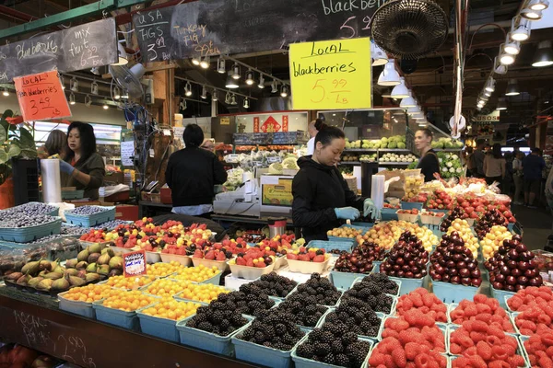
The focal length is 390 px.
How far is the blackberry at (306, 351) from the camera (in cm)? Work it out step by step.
Edge pixels: (296, 351), (315, 351)
True size ≈ 7.1 cm
Size in the image = 315 − 296 = 19 px
Depth = focal length × true size ÷ size in the image = 390 × 7.1 ÷ 19 = 145.7 cm
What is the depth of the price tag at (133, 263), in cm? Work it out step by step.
Edge pixels: (134, 250), (134, 276)
True size ≈ 15.2 cm
Size in the image = 276 − 250 = 26 px
Depth = focal length × true size ÷ size in the image = 390 × 15.2 ÷ 26 = 228.0 cm
